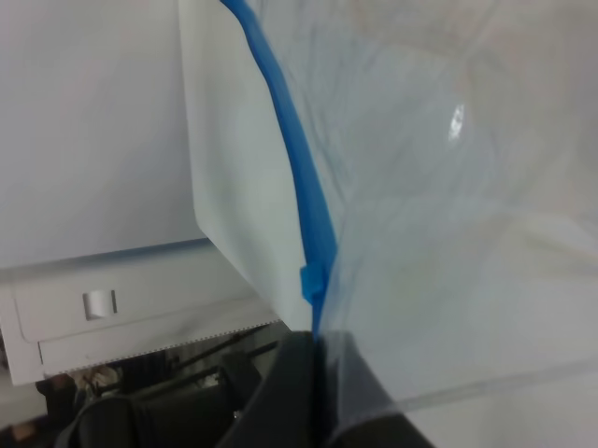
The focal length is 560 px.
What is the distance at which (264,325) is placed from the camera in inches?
65.93

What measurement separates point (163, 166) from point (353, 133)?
53.4 cm

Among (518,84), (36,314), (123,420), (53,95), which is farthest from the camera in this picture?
(36,314)

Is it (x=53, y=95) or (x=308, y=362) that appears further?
(x=53, y=95)

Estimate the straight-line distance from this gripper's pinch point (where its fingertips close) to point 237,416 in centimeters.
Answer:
46.6

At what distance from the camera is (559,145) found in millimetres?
263

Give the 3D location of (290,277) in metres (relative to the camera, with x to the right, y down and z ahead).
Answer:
(-0.007, 0.050, 0.561)

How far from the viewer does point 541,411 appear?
277mm

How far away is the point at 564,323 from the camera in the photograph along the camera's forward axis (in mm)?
269

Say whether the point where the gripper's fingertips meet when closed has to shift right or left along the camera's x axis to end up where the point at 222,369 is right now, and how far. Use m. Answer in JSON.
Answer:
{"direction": "left", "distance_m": 0.085}

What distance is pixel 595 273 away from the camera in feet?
0.848

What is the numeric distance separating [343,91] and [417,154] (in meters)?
0.088

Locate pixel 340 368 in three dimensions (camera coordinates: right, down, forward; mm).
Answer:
(8, 24, 98)

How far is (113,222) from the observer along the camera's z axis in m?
0.876

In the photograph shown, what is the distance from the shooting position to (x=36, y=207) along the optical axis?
0.819m

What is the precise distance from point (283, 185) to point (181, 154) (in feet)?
1.209

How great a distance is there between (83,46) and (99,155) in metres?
0.152

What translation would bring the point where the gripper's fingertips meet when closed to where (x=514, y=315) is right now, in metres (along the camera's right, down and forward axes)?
(0.105, 0.014, 0.167)

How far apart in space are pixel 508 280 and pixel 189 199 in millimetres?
679

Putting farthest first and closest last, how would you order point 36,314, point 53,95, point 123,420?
point 36,314, point 53,95, point 123,420

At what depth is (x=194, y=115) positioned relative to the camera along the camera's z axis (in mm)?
789

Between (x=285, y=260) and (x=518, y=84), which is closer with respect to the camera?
(x=518, y=84)

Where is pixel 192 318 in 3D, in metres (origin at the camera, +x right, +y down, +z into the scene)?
(-0.282, 0.245, 1.514)

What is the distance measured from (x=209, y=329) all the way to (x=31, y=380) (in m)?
0.453

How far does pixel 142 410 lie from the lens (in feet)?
1.797

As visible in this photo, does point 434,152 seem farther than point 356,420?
Yes

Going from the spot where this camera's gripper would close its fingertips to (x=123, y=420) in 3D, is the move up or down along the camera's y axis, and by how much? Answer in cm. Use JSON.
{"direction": "down", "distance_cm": 14.9}
